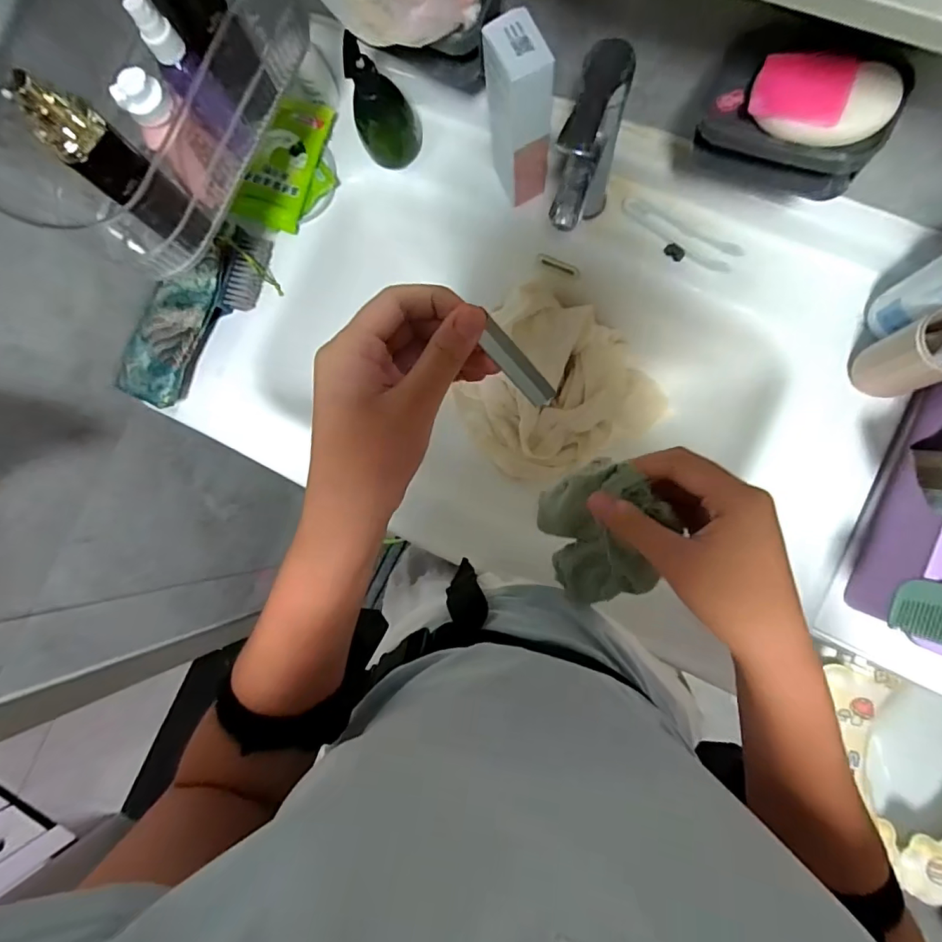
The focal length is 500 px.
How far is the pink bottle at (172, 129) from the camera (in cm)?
38.7
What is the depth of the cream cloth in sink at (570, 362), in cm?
65.1
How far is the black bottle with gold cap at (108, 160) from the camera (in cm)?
36.3
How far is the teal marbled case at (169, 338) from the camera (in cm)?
56.4
